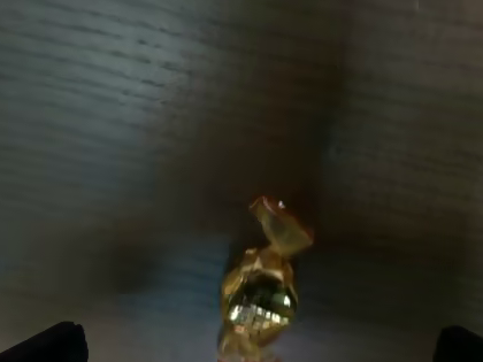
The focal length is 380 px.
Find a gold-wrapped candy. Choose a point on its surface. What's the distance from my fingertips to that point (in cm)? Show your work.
Where the fingertips would meet: pixel (264, 326), depth ≈ 9.9 cm
Gold-wrapped candy: pixel (259, 300), depth ≈ 9.8 cm
Forward = object depth − fingertip depth = 9.8 − 9.9 = -0.1 cm
Right of the fingertips ≈ -0.1 cm
Down from the fingertips ≈ -0.7 cm
Straight-line distance = √(forward² + right² + down²) = √((-0.1)² + (-0.1)² + (-0.7)²) = 0.7 cm
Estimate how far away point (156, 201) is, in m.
0.107
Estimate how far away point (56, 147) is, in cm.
10.2
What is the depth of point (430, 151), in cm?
10.4
